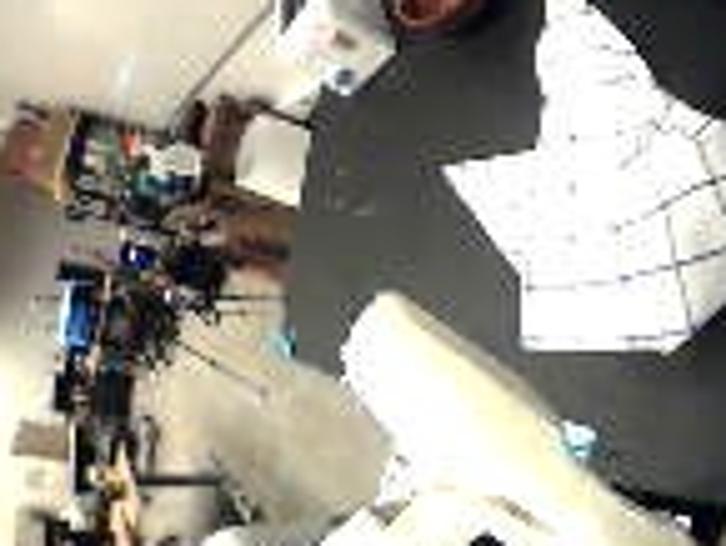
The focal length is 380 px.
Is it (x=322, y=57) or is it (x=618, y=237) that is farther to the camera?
(x=322, y=57)

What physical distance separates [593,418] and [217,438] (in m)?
2.657

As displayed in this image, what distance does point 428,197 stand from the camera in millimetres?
589

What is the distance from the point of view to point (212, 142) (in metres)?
1.445

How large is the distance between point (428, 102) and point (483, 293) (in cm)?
34.0

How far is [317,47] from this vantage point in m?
0.645

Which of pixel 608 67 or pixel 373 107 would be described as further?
pixel 373 107

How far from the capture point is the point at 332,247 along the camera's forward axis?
0.751 meters

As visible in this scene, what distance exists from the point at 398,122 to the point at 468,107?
154 mm

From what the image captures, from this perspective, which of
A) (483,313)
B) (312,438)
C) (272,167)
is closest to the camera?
(483,313)

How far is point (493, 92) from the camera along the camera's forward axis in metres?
0.520

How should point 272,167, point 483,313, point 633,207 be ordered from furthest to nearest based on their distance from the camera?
1. point 272,167
2. point 483,313
3. point 633,207

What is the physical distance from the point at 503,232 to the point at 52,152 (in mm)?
2449

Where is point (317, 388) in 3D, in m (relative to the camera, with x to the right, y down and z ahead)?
(-0.203, 0.559, 1.837)

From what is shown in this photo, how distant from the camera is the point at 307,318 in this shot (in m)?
0.767

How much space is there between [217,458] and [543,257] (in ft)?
8.745

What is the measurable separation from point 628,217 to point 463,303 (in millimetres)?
230

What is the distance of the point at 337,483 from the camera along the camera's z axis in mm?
1602

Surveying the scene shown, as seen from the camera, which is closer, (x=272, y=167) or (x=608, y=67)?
(x=608, y=67)

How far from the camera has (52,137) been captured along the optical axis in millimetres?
1717

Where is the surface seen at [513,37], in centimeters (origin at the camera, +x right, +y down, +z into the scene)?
(23.9, -33.8, 49.7)

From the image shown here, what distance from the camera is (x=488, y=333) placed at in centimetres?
47.7

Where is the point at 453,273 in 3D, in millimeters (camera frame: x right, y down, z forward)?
(124, 2, 534)
